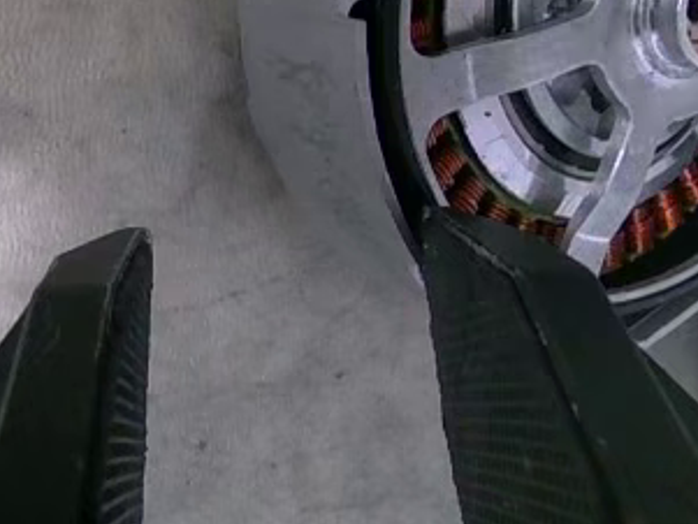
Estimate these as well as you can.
Input: Estimate the real-world distance between the spot at pixel (353, 56) and the spot at pixel (332, 467). Use cm. Round it. Leave out the unit.
Output: 8
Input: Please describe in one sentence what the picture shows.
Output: Two black gripper fingers with ridged inner faces are seen over a pale grey surface, beside a round, spoked metal part with copper-coloured windings inside.
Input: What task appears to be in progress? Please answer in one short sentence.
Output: A gripper appears to be positioned to grasp or handle a round motor-like part.
Input: Which has more distance from the camera: the spot at pixel (332, 467) or the spot at pixel (406, 54)?
Output: spot at pixel (332, 467)
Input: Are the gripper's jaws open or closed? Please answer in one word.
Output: Open
Input: Which is the more faraway one, the spot at pixel (539, 277) or the spot seen at (311, 75)?
Output: spot seen at (311, 75)
Input: I'm wondering how far the spot seen at (311, 75) is from the spot at pixel (406, 54). Use cm. Round it. Leave out the unit.
Output: 1
